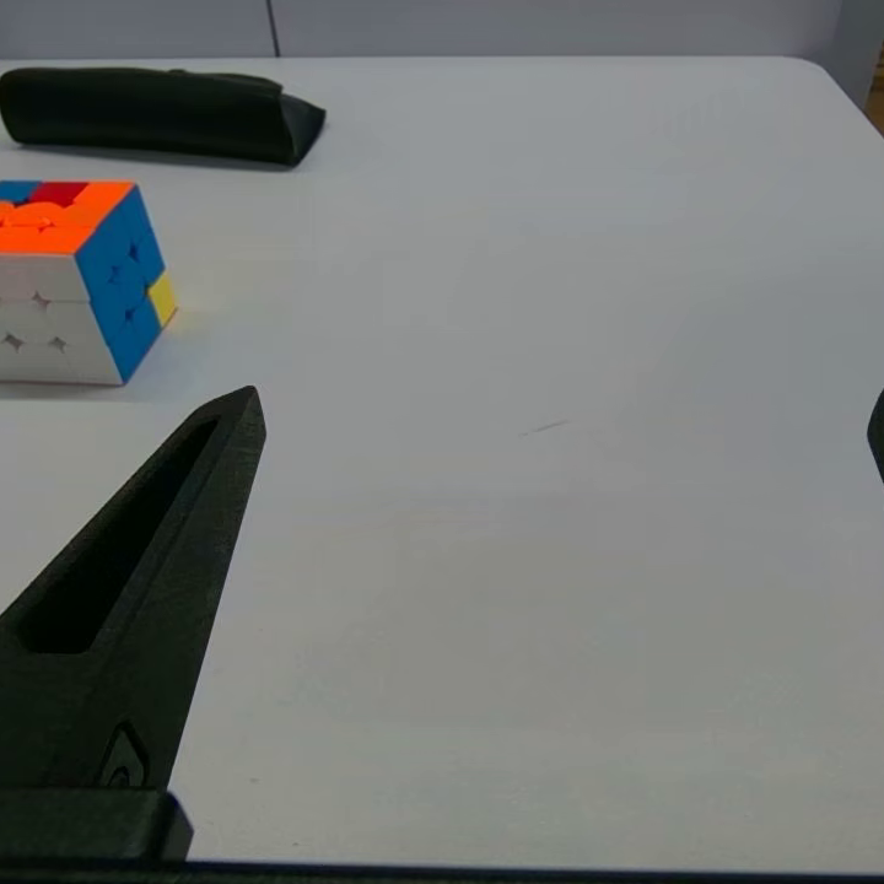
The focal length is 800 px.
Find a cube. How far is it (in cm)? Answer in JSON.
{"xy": [47, 276], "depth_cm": 29.9}
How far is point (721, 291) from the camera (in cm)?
38.3
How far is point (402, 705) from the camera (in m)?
0.251
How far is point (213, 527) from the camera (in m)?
0.108
